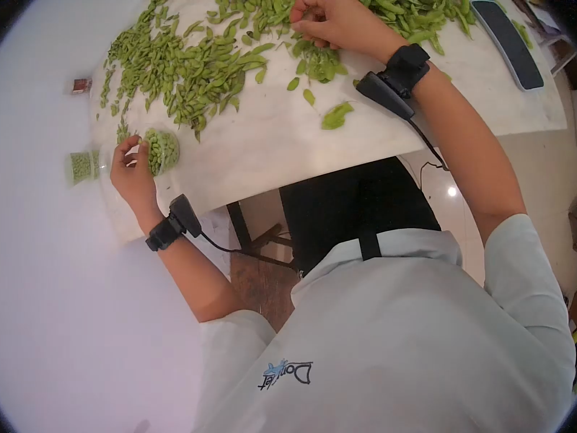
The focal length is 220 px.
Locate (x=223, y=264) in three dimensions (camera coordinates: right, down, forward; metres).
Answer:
(-0.333, 0.242, 1.083)

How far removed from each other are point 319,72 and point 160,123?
0.329m

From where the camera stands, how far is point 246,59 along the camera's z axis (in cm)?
27.6

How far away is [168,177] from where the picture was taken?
16.36 inches

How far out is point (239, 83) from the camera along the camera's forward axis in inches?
11.57

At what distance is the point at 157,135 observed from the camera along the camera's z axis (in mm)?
338

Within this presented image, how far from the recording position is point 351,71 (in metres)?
0.241

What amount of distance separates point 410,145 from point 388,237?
0.158 meters

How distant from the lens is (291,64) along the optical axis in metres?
0.262

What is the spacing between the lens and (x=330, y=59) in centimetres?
23.8

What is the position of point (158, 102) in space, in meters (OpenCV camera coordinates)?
(-0.273, -0.245, 0.365)

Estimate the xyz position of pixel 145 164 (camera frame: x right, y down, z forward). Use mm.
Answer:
(-223, -84, 288)

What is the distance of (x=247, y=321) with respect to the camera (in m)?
0.289

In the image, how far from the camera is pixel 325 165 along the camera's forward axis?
0.977 feet

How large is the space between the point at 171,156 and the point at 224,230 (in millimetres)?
787

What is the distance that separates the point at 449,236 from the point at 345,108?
0.274m
